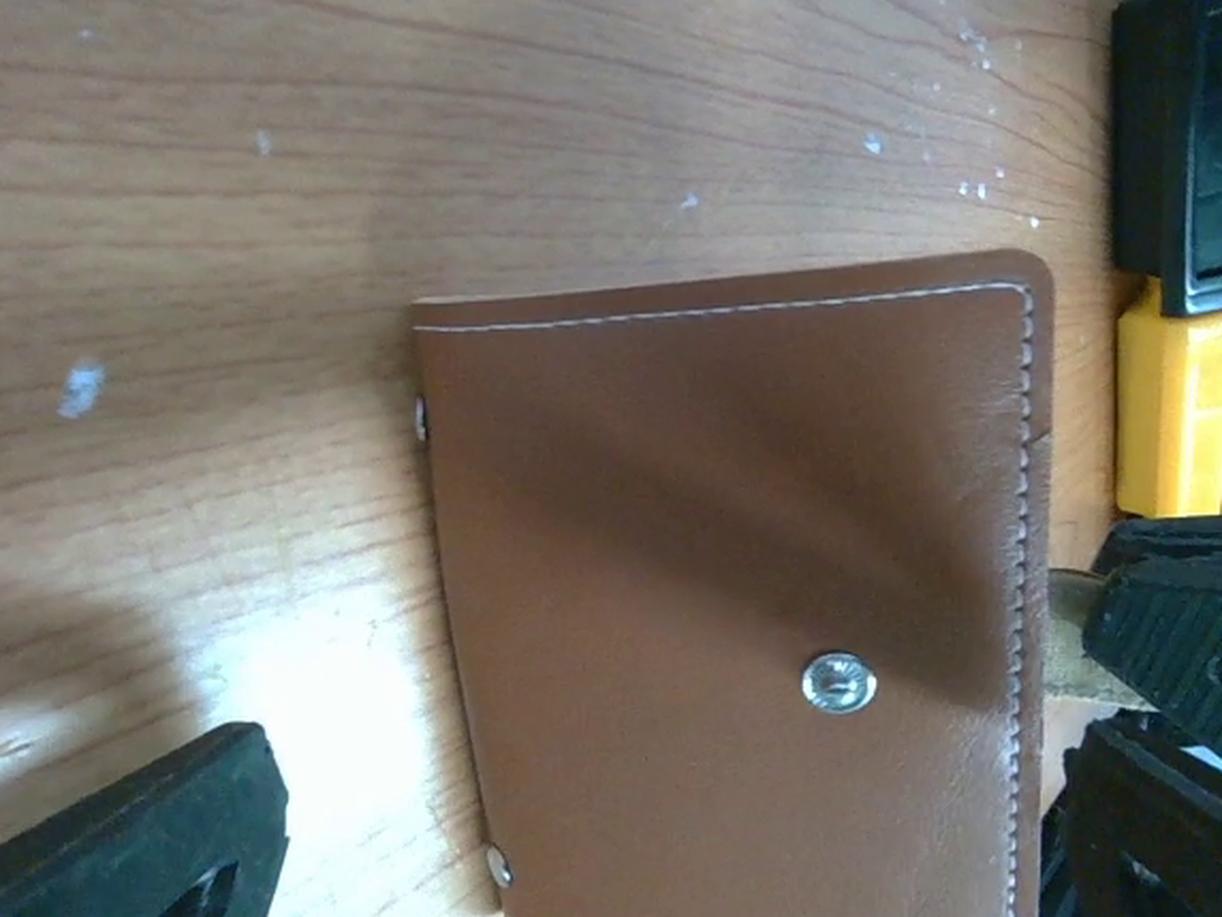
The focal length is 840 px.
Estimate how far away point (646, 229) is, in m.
0.14
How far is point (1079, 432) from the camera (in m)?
0.34
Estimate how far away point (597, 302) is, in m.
0.10
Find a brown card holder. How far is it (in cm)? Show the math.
Position in the image: (710, 486)
Opposite edges: (449, 615), (1045, 615)
Apparent size = 1045 - 449 = 596 px
True size ~ 8.0 cm
Distance = focal length * true size / apparent size = 840 * 8.0 / 596 = 11.3 cm
